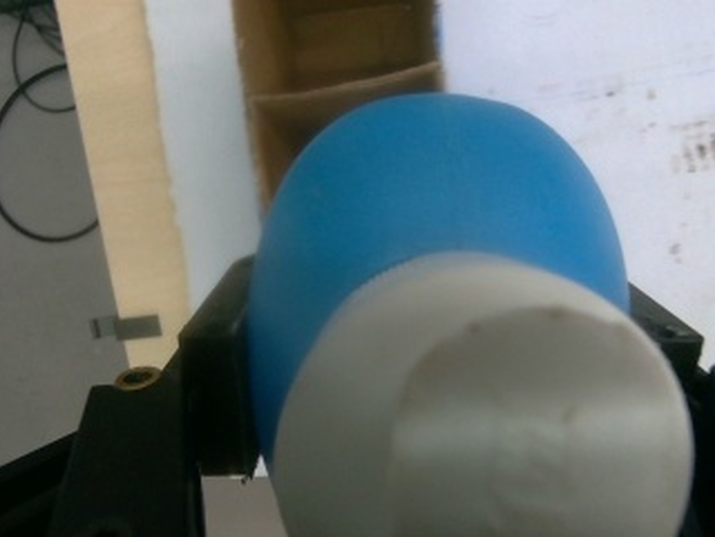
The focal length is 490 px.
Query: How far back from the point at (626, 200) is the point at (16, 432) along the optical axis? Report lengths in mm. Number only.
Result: 864
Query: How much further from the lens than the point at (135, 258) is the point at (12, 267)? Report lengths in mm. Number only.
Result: 736
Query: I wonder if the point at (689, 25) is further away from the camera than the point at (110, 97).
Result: No
